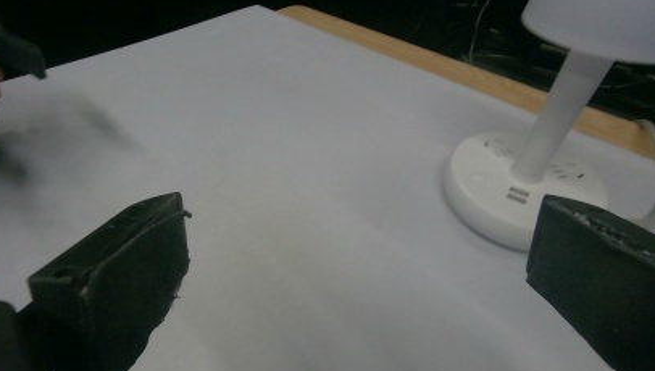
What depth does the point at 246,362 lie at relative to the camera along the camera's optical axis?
0.20 meters

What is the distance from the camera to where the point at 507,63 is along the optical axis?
1.83m

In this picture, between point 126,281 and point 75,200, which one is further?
point 75,200

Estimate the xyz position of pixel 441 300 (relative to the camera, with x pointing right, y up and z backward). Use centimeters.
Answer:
(7.6, -7.7, -23.4)

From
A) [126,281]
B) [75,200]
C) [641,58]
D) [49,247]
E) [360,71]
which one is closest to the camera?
[126,281]

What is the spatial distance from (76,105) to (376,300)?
396mm

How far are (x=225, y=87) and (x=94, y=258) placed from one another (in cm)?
39.9

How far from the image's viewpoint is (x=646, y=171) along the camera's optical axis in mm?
329

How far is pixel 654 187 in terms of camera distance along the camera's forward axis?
1.028 ft

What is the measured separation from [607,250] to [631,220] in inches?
11.49

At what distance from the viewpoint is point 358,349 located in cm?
21.2

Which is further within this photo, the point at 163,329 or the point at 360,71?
the point at 360,71

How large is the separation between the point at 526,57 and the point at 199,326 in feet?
6.78

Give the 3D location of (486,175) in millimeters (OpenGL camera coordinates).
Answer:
(125, 8, -279)

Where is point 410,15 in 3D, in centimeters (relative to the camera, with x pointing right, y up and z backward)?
(44.1, 90.3, -186.5)

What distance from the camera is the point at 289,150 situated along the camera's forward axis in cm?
34.4

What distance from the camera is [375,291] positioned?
239mm

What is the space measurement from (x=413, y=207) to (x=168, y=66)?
0.38 meters

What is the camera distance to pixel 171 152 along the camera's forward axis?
0.34 meters

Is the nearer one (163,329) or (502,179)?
(163,329)

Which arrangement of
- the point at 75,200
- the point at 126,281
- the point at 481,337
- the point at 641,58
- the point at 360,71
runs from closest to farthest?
the point at 126,281
the point at 641,58
the point at 481,337
the point at 75,200
the point at 360,71

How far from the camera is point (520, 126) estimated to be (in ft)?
1.23

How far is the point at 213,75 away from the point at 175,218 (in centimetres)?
41.4
